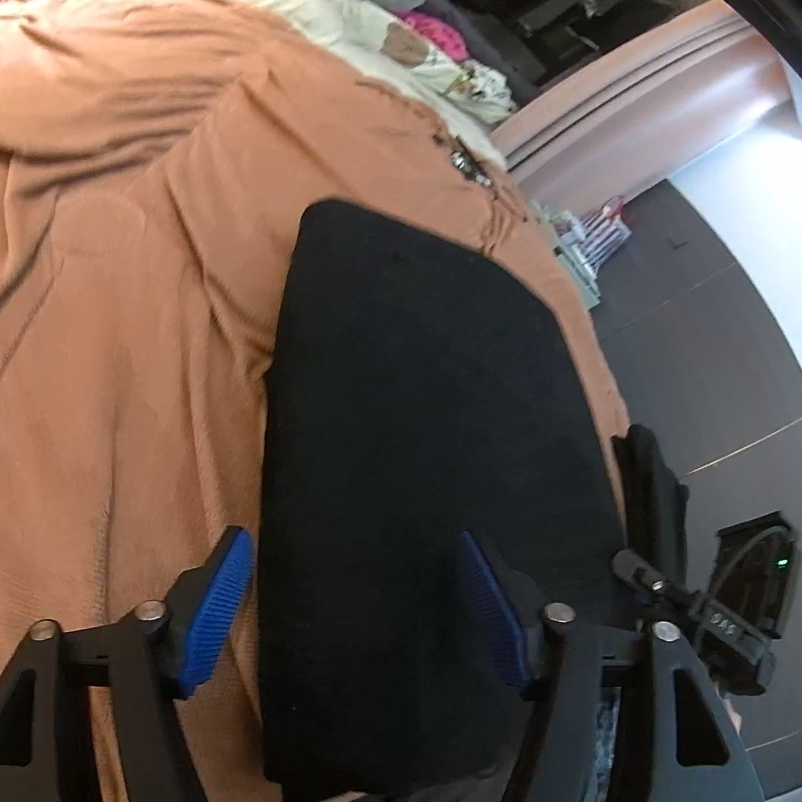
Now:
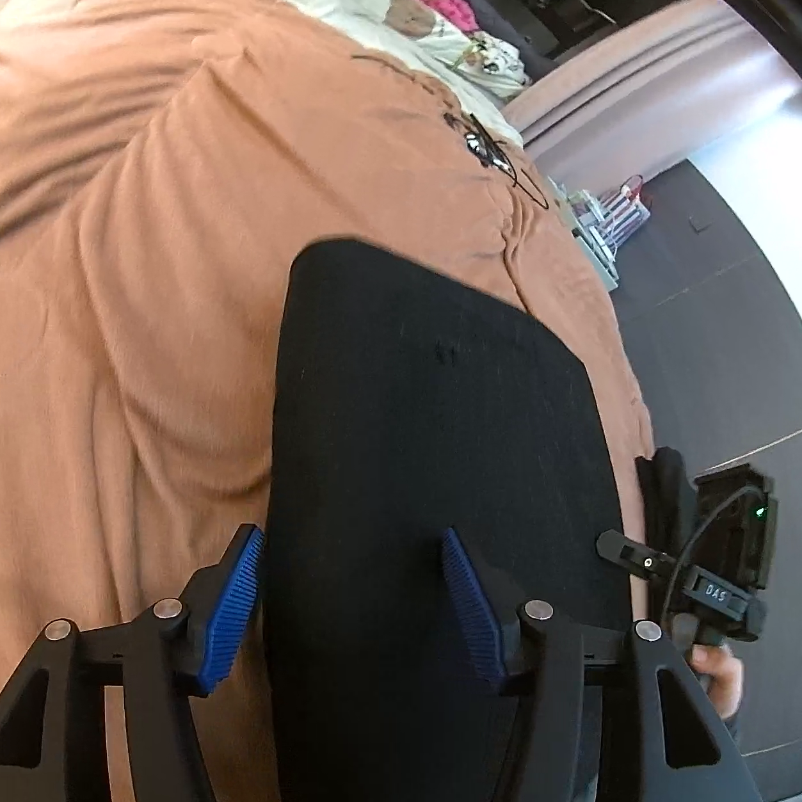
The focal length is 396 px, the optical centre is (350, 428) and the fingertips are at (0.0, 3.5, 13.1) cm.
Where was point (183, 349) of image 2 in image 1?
[241, 261]
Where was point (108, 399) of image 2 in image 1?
[193, 276]
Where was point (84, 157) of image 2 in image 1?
[162, 134]
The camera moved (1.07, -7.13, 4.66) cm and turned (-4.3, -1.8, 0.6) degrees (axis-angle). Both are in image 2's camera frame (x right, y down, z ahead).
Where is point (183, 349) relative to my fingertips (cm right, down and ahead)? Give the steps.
In image 1: (241, 261)
Lens distortion: too large to triangulate
Depth by eye ≈ 13.2 cm
Right of the camera ≈ -6.0 cm
Down from the camera ≈ -2.9 cm
Offset = (right, down, depth) - fingertips = (-6.0, -2.9, 13.2) - (0.0, 3.5, 13.1) = (-6.0, -6.4, 0.1) cm
Would closing now pinch that exact spot? no
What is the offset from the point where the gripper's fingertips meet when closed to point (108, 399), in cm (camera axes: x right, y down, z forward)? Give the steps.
In image 1: (193, 276)
Lens distortion: too large to triangulate
Depth by eye ≈ 11.1 cm
Right of the camera ≈ -7.9 cm
Down from the camera ≈ -1.0 cm
Offset = (right, down, depth) - fingertips = (-7.9, -1.0, 11.1) - (0.0, 3.5, 13.1) = (-7.9, -4.5, -2.0) cm
Would closing now pinch that exact spot? no
